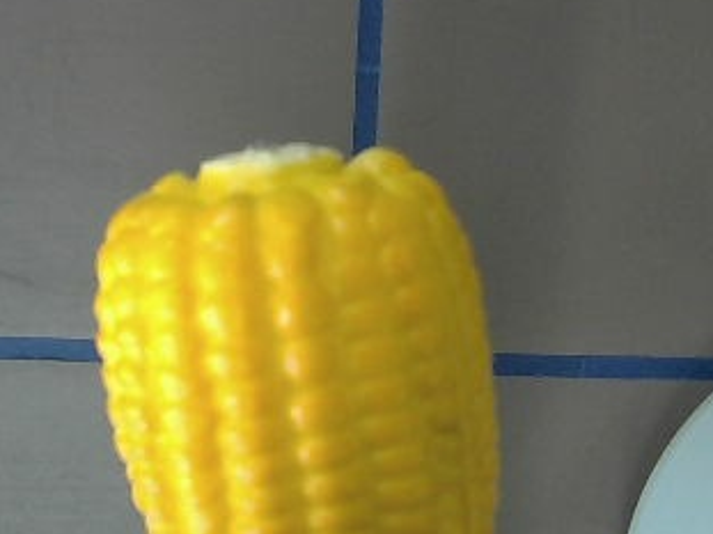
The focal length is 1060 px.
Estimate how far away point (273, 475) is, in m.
0.127
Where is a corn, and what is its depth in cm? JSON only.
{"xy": [294, 349], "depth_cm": 12.4}
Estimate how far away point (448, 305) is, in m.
0.132
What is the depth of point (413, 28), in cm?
42.8
